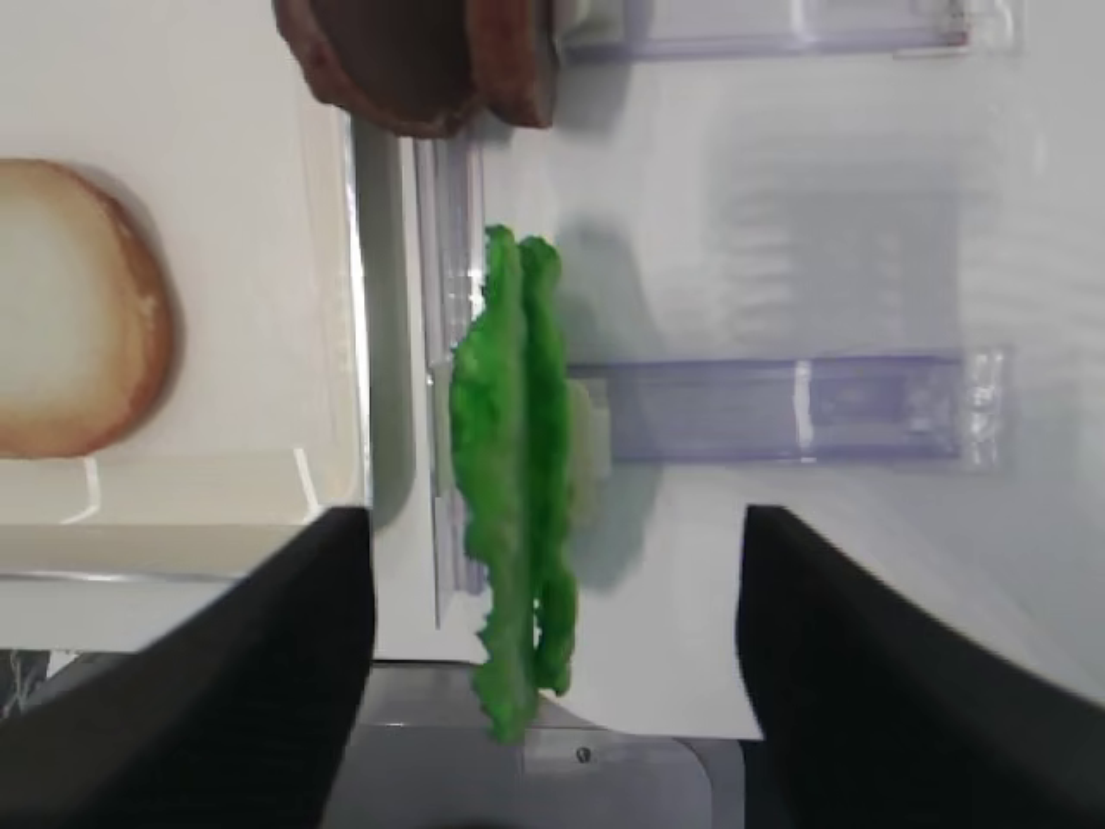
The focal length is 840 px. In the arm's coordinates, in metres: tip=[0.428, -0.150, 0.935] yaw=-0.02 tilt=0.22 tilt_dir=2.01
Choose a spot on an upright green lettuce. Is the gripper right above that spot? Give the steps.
Upright green lettuce: pixel (515, 501)
Spot straight below the gripper: (581, 456)
Offset right in the image ≈ -0.011 m
Offset up in the image ≈ -0.003 m
Image right, in the arm's axes = (cos(yaw), sin(yaw)) = (cos(-0.02), sin(-0.02)) = (1.000, -0.020)
Image up, in the arm's axes = (-sin(yaw), cos(yaw)) = (0.020, 1.000)
Move = offset right · image right + offset up · image up = -0.011 · (1.000, -0.020) + (-0.003) · (0.020, 1.000) = (-0.011, -0.003) m
New position = tip + move = (0.428, -0.150) + (-0.011, -0.003) = (0.417, -0.153) m
Distance to move = √((-0.011)² + (-0.003)²) = 0.011 m
Lined up (within 0.02 m)? 0.011 < 0.02, so yes
